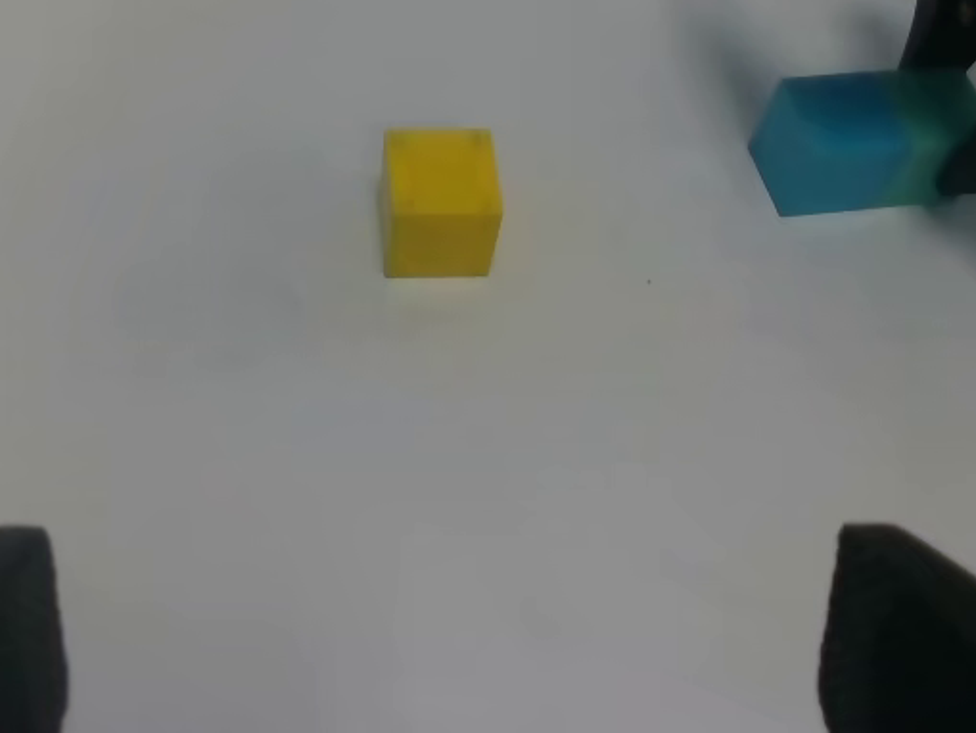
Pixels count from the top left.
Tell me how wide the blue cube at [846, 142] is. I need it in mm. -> 53 mm.
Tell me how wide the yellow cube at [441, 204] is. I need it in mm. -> 42 mm.
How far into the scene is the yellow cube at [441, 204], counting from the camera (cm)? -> 41.1 cm.
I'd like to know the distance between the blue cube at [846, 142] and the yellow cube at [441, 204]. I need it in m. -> 0.161 m.
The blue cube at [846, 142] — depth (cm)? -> 44.7 cm.
